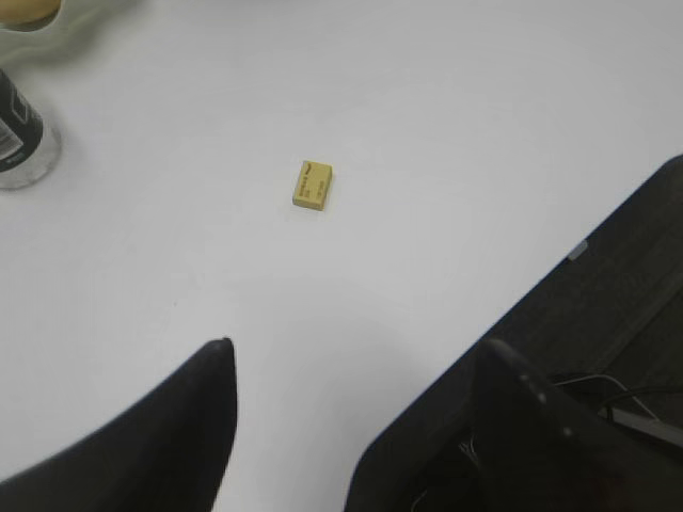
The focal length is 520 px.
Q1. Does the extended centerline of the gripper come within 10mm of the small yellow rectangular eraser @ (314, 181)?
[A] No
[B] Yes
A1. A

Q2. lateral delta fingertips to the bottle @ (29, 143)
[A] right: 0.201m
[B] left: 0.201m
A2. B

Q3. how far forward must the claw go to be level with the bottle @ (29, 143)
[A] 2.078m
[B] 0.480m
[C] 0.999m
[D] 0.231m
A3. D

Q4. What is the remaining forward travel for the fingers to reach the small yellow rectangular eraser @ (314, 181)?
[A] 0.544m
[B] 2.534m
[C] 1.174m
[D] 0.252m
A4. D

